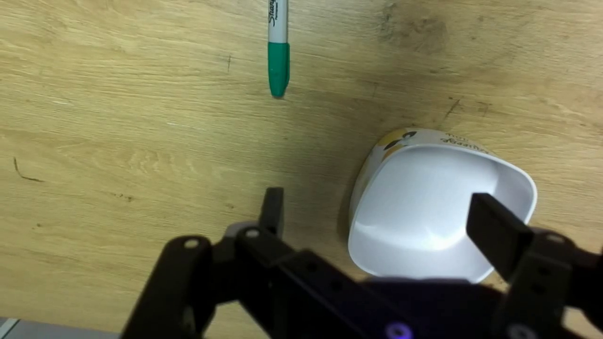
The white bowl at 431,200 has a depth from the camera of 41.7 centimetres.
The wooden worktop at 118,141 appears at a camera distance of 38.7 centimetres.
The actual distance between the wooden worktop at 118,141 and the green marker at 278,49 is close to 20.8 centimetres.
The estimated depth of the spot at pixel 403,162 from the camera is 39.5 centimetres.
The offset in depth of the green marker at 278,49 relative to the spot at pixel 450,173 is -6.3 centimetres.
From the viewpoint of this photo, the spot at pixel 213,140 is 38.6 centimetres away.
